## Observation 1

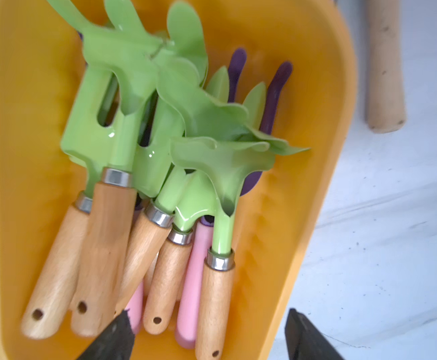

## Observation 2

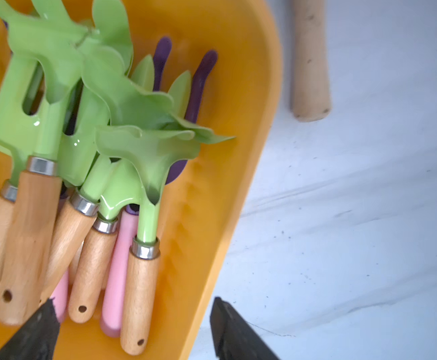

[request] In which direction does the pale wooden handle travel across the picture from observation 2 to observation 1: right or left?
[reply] right
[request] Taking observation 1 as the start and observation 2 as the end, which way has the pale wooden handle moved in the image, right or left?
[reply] left
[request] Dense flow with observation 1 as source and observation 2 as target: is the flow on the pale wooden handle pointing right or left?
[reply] left
